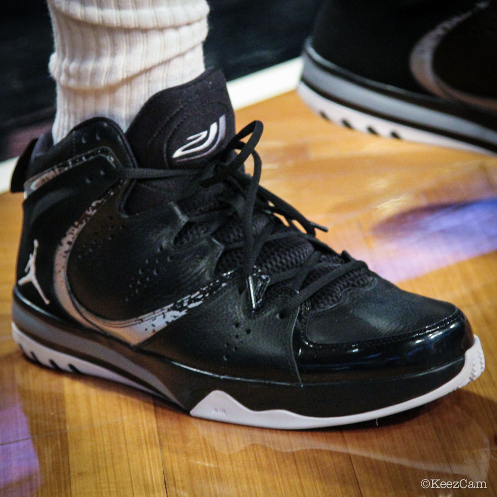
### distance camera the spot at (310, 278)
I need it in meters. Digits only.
0.602

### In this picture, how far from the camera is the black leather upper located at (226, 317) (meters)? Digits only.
0.592

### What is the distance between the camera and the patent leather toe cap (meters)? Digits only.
0.571

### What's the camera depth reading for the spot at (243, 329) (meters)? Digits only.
0.589

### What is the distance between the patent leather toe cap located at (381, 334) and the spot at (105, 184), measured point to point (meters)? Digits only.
0.197

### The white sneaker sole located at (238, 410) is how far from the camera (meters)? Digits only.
0.601

